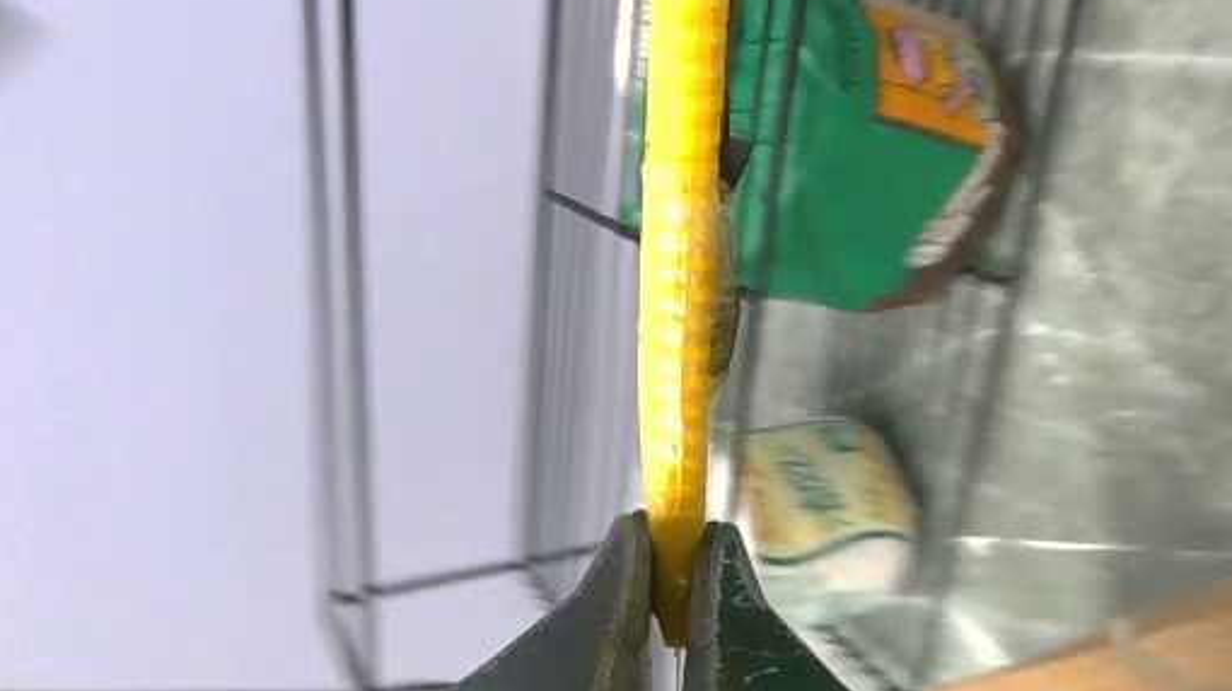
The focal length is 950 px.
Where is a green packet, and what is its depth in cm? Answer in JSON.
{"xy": [904, 129], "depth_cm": 33.4}
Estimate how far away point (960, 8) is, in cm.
40.1
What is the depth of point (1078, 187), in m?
0.369
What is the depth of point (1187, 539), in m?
0.349
